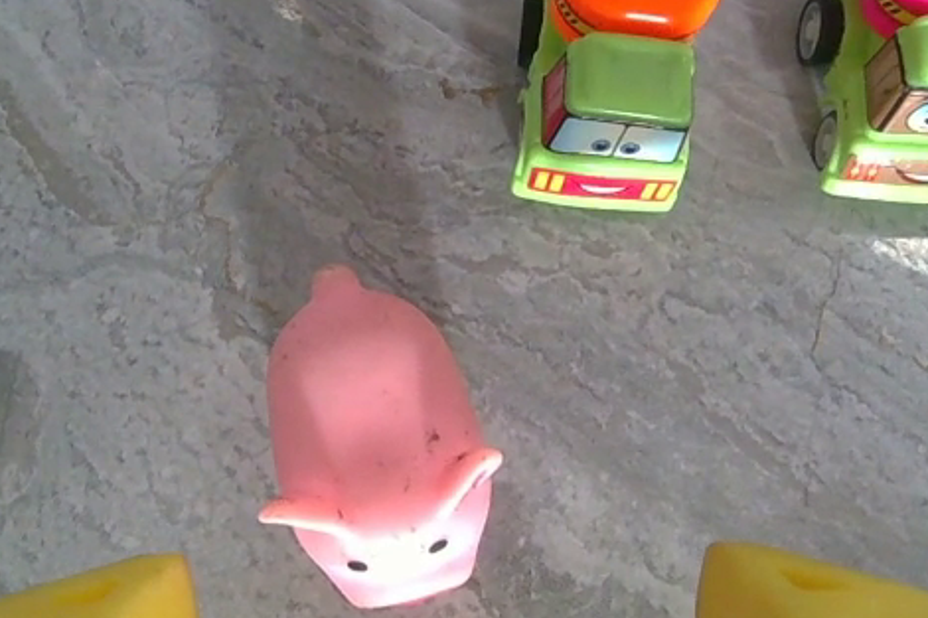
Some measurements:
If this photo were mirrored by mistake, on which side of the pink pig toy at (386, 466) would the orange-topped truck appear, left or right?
left

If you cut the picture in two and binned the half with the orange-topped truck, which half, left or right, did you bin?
right

